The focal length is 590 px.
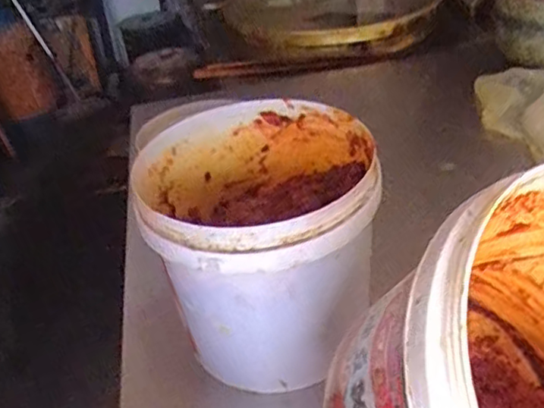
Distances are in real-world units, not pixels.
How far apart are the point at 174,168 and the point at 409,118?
118.6 centimetres

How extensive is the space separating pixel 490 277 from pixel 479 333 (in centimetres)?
5.9

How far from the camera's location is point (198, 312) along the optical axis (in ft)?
1.821

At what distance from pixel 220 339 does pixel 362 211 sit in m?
0.189

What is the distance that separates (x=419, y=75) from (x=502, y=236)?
4.241ft

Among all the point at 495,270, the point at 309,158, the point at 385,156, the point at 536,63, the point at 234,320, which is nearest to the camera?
the point at 495,270

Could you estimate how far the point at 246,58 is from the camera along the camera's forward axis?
5.003 feet

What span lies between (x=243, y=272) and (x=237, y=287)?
0.022 metres

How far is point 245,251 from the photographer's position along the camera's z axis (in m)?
0.469

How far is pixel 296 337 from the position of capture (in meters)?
0.551

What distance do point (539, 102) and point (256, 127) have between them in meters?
0.634

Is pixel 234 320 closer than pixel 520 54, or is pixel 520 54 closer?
pixel 234 320

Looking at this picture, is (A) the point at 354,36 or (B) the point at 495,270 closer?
(B) the point at 495,270

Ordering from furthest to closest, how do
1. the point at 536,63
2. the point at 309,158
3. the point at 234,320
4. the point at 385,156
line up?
the point at 385,156
the point at 536,63
the point at 309,158
the point at 234,320

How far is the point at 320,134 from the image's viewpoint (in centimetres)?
66.5

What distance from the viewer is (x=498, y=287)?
48.0 centimetres

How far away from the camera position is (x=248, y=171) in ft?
2.305

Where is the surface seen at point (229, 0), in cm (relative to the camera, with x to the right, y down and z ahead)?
(-19.7, -94.3, 269.5)

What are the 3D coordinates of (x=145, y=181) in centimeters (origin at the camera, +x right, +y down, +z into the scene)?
(-12.9, -2.3, 60.7)

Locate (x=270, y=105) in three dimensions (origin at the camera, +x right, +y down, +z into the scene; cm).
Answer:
(-0.2, -11.5, 67.7)

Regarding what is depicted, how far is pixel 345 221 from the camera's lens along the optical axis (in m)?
0.492

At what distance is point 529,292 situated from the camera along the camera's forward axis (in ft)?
1.537

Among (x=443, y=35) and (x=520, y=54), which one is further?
(x=443, y=35)
